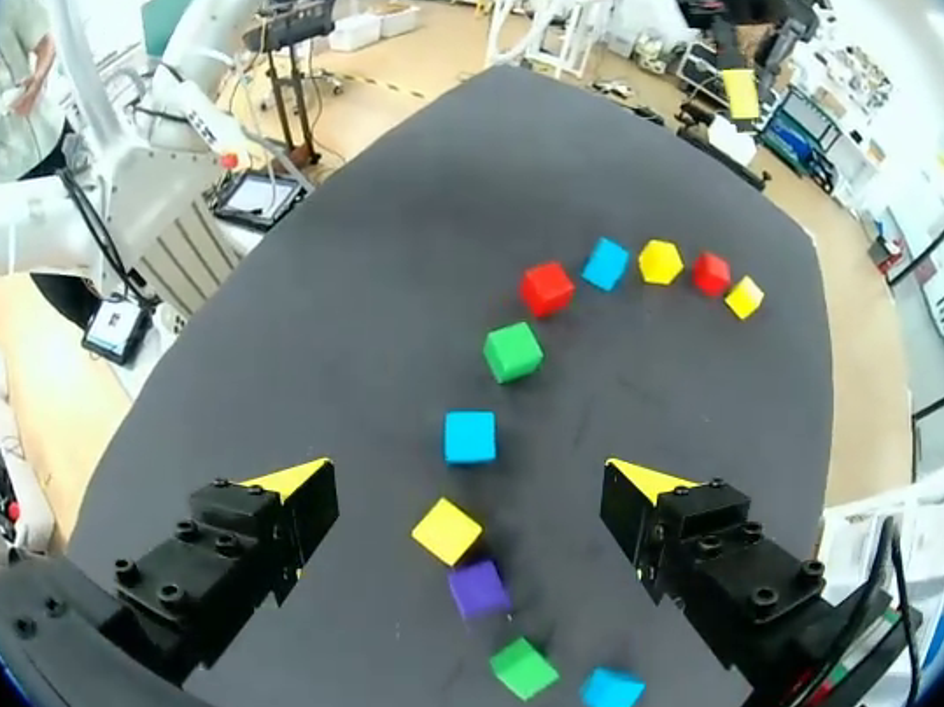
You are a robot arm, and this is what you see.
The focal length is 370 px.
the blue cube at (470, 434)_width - 33 millimeters
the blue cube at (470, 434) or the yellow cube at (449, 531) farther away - The blue cube
